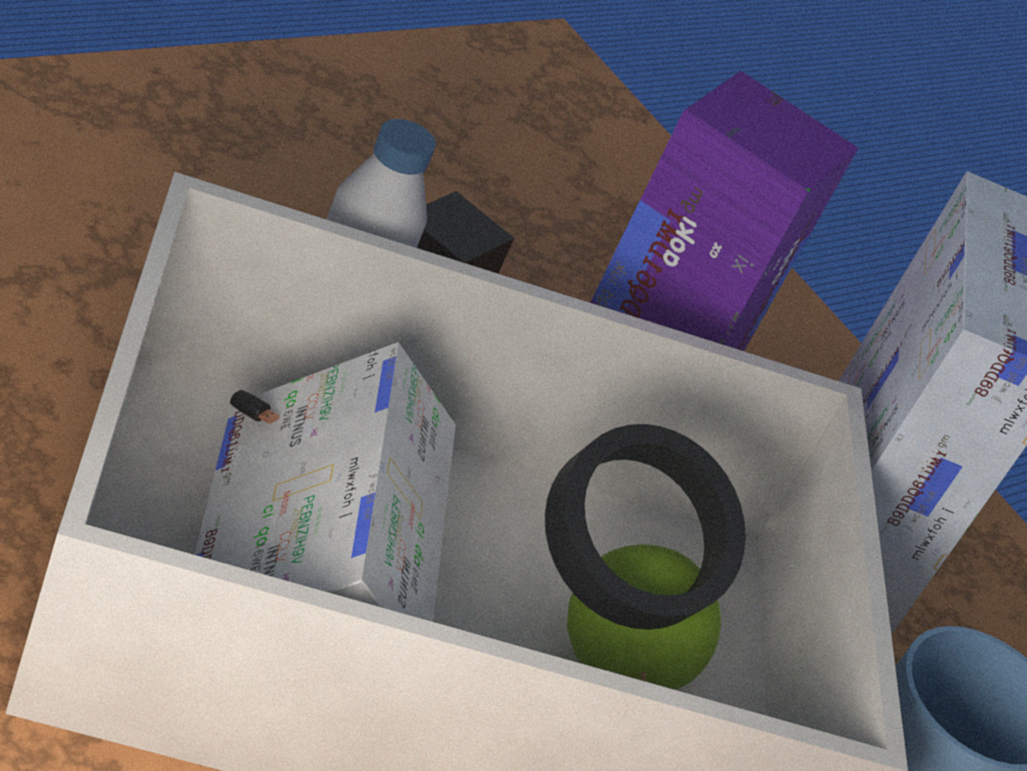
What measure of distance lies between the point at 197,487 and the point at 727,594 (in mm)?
296

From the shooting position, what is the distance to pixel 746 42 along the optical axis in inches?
138.88

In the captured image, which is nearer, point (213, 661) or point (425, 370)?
point (213, 661)

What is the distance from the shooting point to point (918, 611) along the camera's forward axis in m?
1.148

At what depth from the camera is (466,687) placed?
85.7cm

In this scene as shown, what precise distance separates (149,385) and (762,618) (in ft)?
1.161

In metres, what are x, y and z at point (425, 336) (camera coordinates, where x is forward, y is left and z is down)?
(1.057, 0.046, -0.026)

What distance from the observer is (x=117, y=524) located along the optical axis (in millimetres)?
984

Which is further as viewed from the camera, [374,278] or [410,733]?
[374,278]

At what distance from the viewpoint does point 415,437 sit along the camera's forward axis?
3.153 ft

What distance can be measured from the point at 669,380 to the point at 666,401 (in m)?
0.015

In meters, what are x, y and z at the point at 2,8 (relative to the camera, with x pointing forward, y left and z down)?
(2.839, 0.724, -0.534)

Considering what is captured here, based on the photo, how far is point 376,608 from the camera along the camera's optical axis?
840 mm

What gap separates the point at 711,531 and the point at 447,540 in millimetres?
150

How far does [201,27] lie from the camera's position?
2.976 m

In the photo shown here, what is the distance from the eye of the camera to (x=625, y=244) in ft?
3.678

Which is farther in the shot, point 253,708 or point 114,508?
point 114,508
